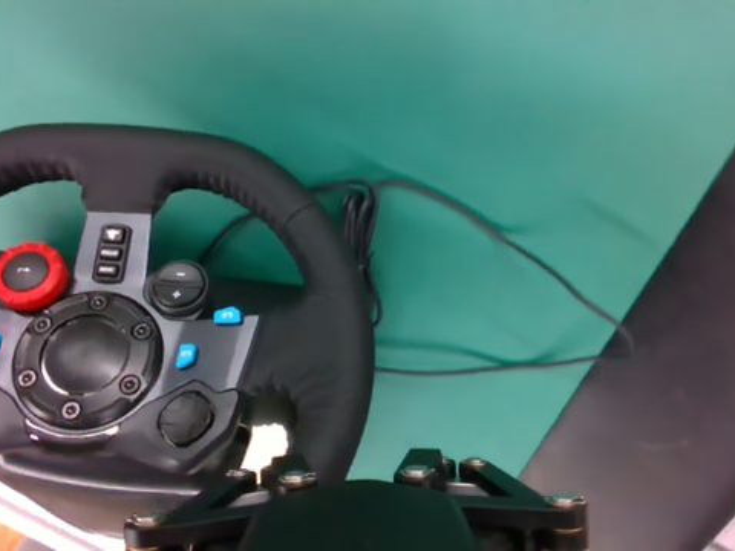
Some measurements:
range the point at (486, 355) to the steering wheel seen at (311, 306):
0.203 meters
